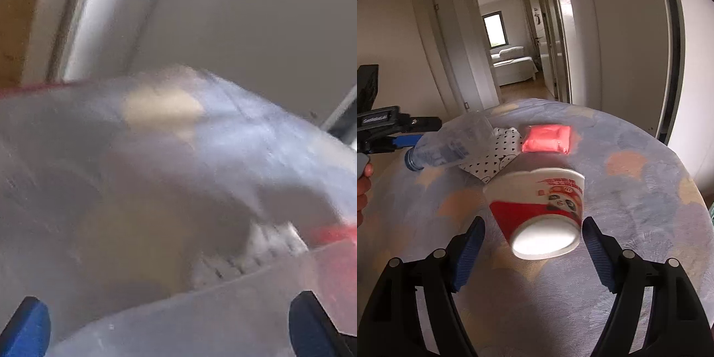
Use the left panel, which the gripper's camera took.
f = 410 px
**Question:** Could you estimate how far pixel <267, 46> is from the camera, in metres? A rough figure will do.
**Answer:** about 0.72 m

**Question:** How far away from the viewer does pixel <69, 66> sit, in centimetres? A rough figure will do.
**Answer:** about 100 cm

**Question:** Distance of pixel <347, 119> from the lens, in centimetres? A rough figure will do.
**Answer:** about 62 cm

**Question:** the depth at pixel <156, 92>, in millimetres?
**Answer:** about 259 mm

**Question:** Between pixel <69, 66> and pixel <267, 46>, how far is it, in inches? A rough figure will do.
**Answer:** about 21 in

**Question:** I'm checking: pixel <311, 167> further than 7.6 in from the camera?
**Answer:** yep

